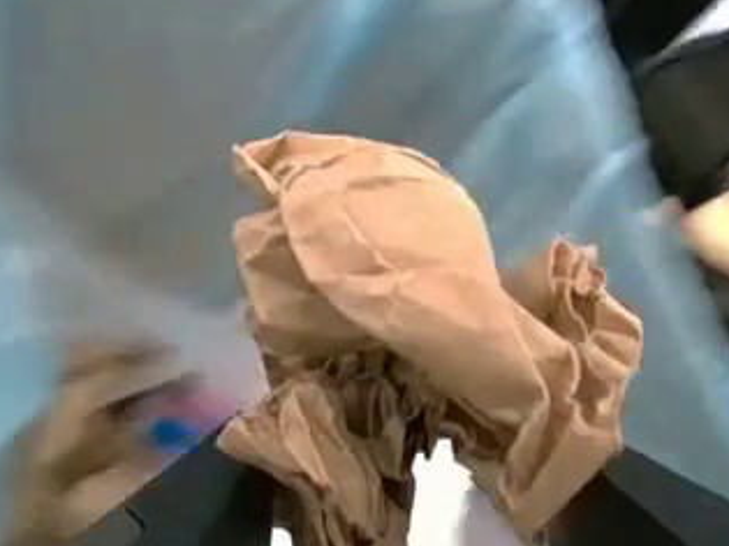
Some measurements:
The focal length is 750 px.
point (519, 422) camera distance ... 8.1 cm
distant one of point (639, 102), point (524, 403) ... point (639, 102)
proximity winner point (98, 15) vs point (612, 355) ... point (612, 355)
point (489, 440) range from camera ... 8.9 cm
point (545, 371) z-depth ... 8.1 cm
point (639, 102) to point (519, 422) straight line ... 40.3 cm
